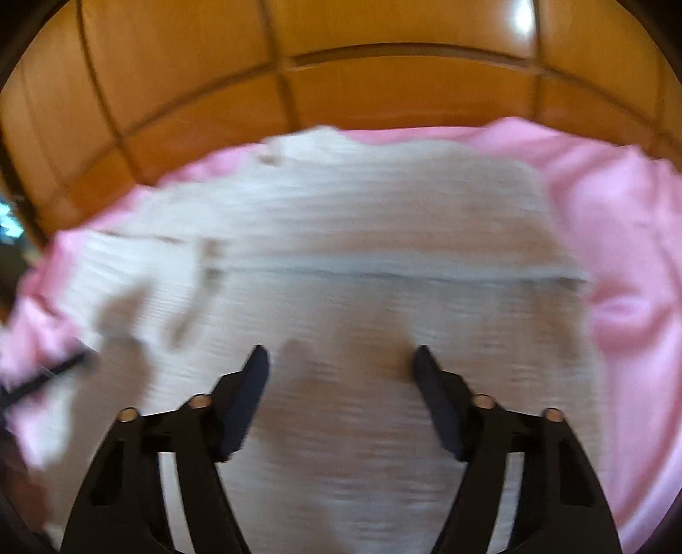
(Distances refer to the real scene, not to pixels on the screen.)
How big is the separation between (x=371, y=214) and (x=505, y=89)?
0.327 meters

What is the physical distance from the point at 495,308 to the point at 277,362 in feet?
0.405

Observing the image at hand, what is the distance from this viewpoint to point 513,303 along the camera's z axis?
127 millimetres

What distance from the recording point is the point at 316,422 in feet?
0.360

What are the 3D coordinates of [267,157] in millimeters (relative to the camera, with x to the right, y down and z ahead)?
(-87, -156, 286)

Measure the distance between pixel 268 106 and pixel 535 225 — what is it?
0.383 metres

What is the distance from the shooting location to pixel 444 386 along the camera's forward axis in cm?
8.2

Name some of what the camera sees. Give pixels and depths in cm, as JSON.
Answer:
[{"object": "glossy wooden panelled headboard", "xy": [341, 85], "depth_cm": 29.3}]

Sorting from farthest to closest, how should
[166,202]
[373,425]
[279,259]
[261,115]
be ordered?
[261,115] > [166,202] > [279,259] > [373,425]

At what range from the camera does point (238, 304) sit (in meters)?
0.160

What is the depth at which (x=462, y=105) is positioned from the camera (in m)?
0.284

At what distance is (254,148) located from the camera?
31.2cm

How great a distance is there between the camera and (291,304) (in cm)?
15.4

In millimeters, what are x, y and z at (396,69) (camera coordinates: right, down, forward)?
(79, -294, 261)

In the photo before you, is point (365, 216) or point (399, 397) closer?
point (399, 397)

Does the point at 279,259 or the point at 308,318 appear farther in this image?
the point at 279,259

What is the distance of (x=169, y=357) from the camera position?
0.143 m

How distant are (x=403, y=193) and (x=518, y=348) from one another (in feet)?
0.461
